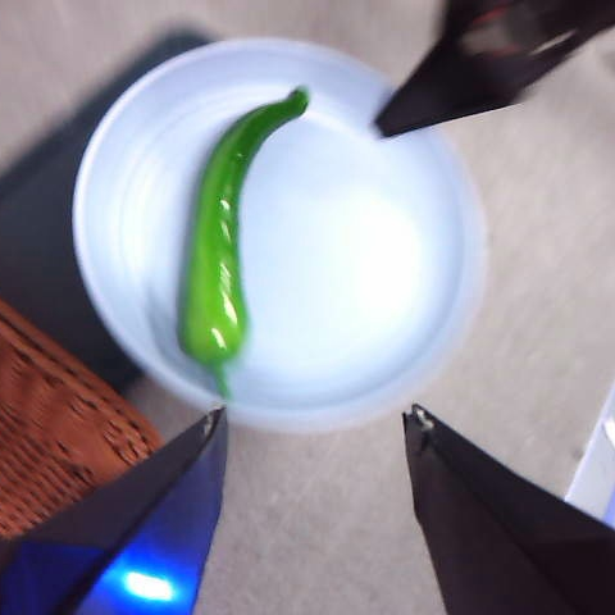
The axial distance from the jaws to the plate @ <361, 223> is 0.238 m.
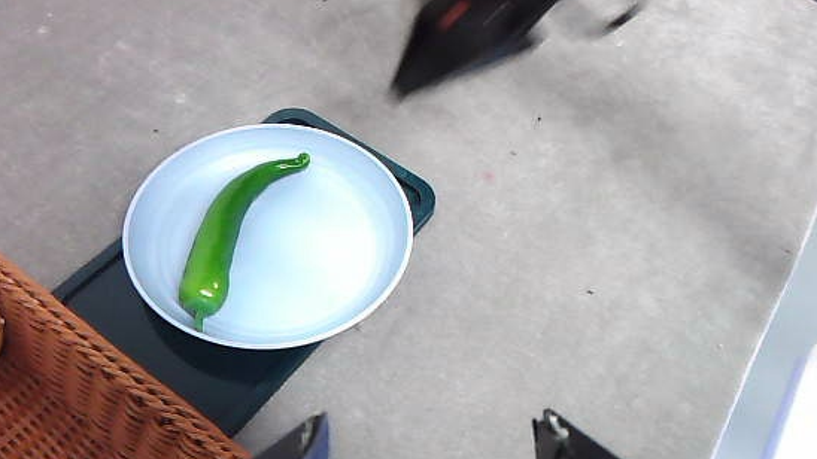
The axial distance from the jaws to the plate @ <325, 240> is 0.378 m.
